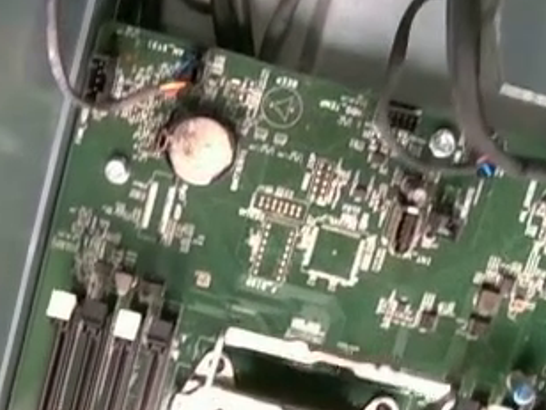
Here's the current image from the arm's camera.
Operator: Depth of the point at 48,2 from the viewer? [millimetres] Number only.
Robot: 168
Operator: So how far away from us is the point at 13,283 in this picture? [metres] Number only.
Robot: 0.214
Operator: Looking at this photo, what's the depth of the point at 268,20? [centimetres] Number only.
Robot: 22.4
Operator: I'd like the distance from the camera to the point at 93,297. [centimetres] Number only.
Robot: 22.7
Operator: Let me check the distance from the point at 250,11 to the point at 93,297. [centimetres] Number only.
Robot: 10.5
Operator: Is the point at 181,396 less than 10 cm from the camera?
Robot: No
